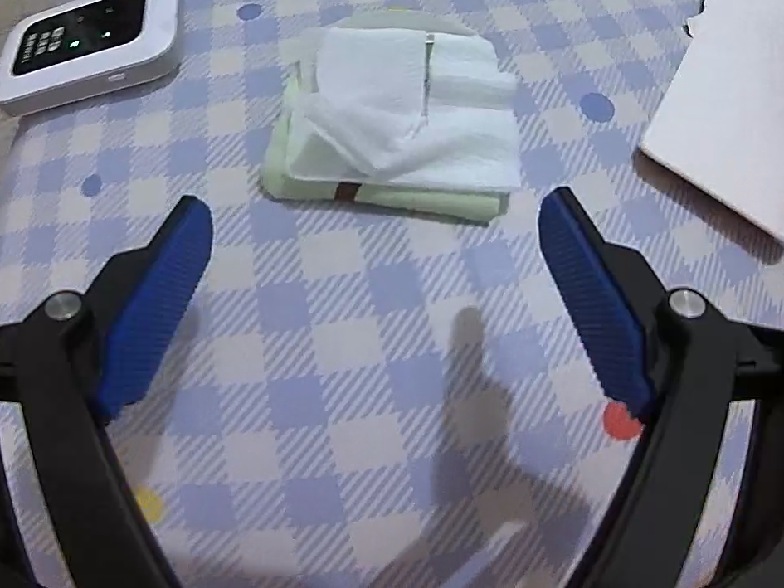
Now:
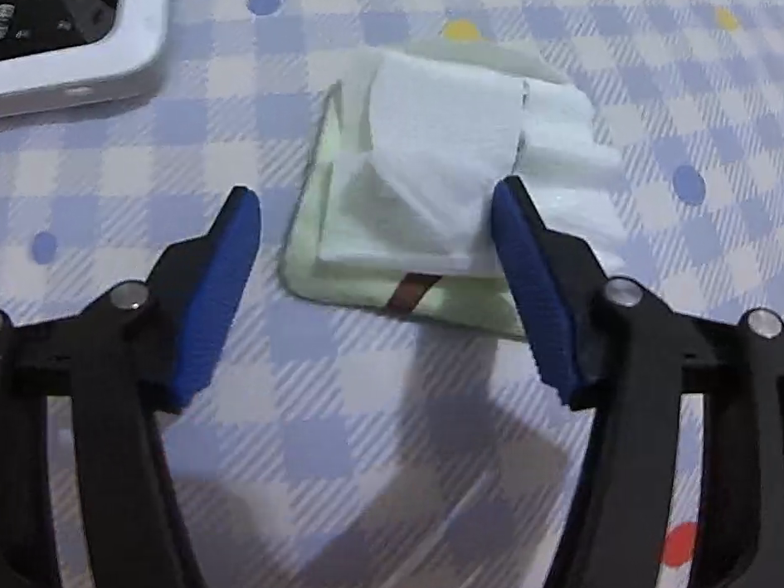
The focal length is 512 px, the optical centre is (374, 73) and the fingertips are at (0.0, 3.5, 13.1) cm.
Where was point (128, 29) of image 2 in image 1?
[150, 31]
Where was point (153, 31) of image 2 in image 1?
[170, 32]
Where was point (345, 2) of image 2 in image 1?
[308, 5]
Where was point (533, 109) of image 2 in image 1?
[441, 52]
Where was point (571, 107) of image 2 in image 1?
[476, 50]
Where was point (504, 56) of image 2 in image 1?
[422, 22]
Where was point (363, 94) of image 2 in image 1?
[312, 59]
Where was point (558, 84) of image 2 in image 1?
[465, 35]
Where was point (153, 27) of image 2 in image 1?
[169, 29]
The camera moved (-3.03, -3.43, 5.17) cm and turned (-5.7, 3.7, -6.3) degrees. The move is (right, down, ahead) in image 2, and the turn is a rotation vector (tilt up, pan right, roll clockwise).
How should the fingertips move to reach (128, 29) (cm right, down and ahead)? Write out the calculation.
Same point in image 1: (150, 31)
Lens distortion: noticeable, but triangulation still works here
With the camera's turn undone = (150, 31) rotated by (5.7, -3.7, 6.3) degrees = (115, -50)
Disparity in y = -50 − 29 = -79 px
Pixels from centre = -50 − 73 = -123 px
Depth = (focal length × move down − pixels from centre × move ahead) / disparity = (512 × (-3.43) − (-123) × 5.17) / (-79) = (-1756.16 − (-635.91)) / (-79) = -1120.25 / (-79) = 14.2 cm
Right of the camera ≈ -7.5 cm
Down from the camera ≈ -1.3 cm
Offset = (right, down, depth) − fingertips = (-7.5, -1.3, 14.2) − (0.0, 3.5, 13.1) = (-7.5, -4.8, 1.1) cm
If I closed now, would that point be between the fingertips? no
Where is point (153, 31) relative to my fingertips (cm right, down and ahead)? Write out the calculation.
Same point in image 1: (170, 32)
Lens distortion: noticeable, but triangulation still works here
With the camera's turn undone = (170, 32) rotated by (5.7, -3.7, 6.3) degrees = (136, -47)
Disparity in y = -47 − 31 = -78 px
Pixels from centre = -47 − 73 = -120 px
Depth = (focal length × move down − pixels from centre × move ahead) / disparity = (512 × (-3.43) − (-120) × 5.17) / (-78) = (-1756.16 − (-620.4)) / (-78) = -1135.76 / (-78) = 14.6 cm
Right of the camera ≈ -6.7 cm
Down from the camera ≈ -1.3 cm
Offset = (right, down, depth) − fingertips = (-6.7, -1.3, 14.6) − (0.0, 3.5, 13.1) = (-6.7, -4.8, 1.5) cm
If I closed now, would that point be between the fingertips? no
